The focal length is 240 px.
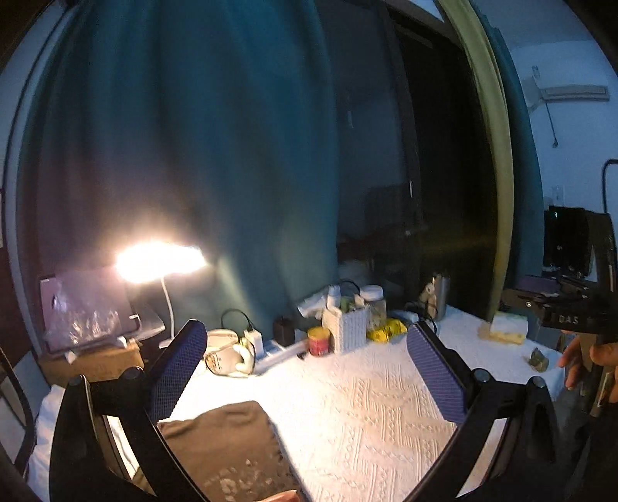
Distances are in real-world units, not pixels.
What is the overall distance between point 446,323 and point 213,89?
0.874 m

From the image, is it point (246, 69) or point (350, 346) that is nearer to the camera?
point (246, 69)

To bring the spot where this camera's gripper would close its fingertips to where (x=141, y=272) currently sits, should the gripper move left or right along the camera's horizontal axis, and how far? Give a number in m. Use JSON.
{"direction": "left", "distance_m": 0.295}

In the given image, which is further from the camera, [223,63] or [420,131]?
[420,131]

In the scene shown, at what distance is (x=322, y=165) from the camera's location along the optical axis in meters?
0.472

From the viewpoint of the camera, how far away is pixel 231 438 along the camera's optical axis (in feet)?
0.962

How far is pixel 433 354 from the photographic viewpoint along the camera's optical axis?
0.261ft

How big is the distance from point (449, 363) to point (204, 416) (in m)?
0.431

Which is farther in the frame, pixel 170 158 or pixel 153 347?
pixel 153 347

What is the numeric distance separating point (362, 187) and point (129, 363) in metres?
0.784

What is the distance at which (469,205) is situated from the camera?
0.923 metres

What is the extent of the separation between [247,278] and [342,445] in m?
0.397

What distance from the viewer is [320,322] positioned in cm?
64.5

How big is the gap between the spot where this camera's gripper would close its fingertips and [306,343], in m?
0.515

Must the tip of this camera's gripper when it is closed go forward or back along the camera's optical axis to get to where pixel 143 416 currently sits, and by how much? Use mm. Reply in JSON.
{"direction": "back", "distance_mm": 84}

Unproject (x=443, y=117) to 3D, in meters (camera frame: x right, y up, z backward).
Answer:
(0.624, 0.639, -0.826)

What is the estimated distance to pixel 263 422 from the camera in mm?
337

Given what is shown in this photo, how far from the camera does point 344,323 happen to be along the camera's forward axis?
0.566 metres

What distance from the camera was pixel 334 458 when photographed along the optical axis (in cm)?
27.5

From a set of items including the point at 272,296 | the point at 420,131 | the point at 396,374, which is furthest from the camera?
the point at 420,131

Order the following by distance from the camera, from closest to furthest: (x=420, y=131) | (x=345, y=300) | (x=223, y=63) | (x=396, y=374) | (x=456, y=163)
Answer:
1. (x=223, y=63)
2. (x=396, y=374)
3. (x=345, y=300)
4. (x=420, y=131)
5. (x=456, y=163)

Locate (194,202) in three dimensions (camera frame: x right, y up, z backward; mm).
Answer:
(-222, 105, -420)

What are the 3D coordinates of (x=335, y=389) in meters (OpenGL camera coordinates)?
(0.059, -0.286, -0.450)

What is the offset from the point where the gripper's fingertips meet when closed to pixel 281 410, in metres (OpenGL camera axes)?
(-0.051, -0.268, -0.264)

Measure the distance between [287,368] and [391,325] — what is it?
305mm

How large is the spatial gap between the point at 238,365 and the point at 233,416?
0.575 feet

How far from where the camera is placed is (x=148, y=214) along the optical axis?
39.8 centimetres
